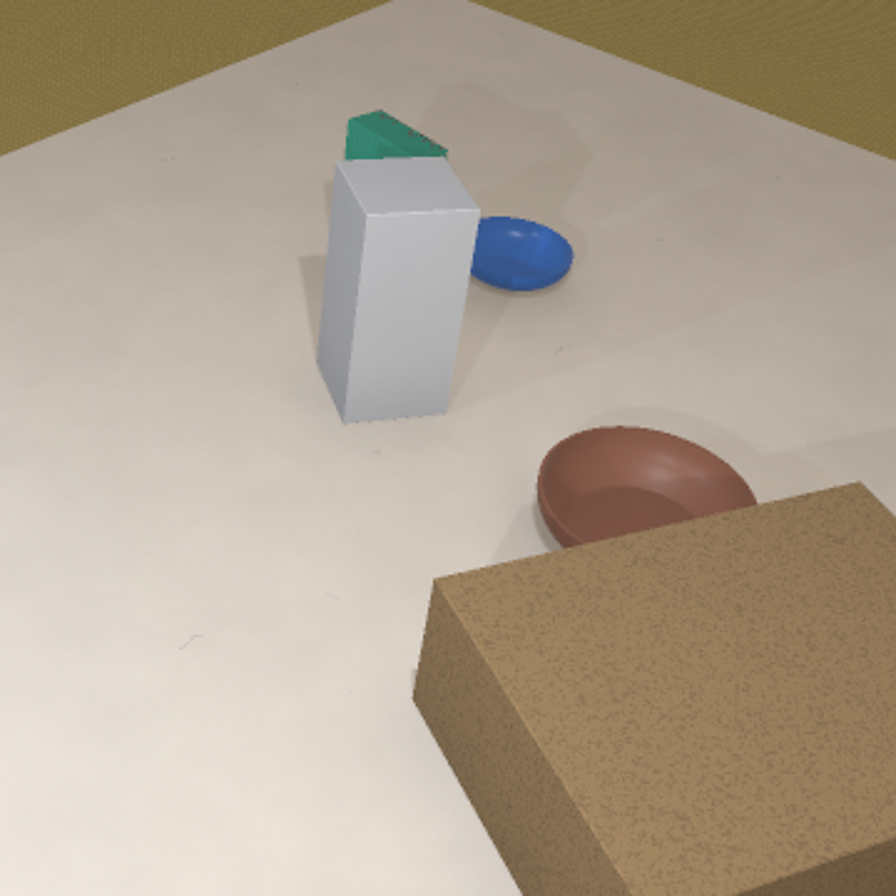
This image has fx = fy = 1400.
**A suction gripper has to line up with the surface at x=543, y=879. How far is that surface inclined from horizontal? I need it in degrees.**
roughly 90 deg

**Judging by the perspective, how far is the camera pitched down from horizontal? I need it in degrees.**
roughly 38 deg

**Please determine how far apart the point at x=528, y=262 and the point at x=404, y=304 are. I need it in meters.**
roughly 0.235 meters

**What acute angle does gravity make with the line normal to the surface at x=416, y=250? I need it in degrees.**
roughly 90 deg

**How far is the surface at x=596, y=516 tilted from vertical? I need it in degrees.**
roughly 90 deg

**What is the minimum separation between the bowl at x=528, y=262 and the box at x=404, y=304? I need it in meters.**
roughly 0.088 meters

